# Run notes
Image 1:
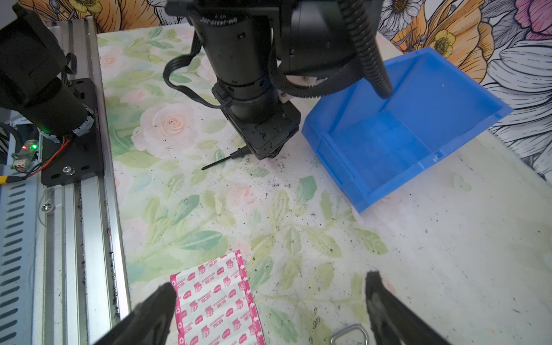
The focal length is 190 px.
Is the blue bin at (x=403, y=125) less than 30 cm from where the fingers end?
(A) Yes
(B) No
(B) No
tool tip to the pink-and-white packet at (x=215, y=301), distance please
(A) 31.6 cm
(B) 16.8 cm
(B) 16.8 cm
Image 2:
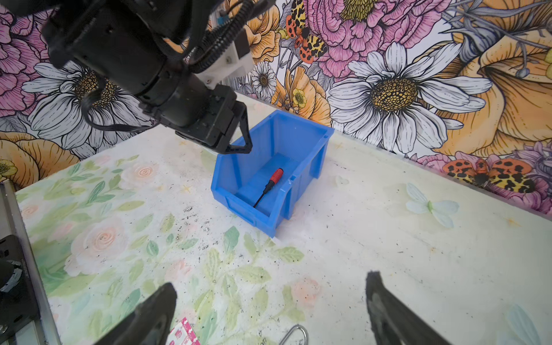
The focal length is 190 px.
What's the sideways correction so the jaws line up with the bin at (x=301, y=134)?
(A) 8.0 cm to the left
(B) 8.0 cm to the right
(B) 8.0 cm to the right
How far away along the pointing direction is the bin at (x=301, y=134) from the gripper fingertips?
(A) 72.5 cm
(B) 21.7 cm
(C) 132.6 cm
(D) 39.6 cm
(D) 39.6 cm
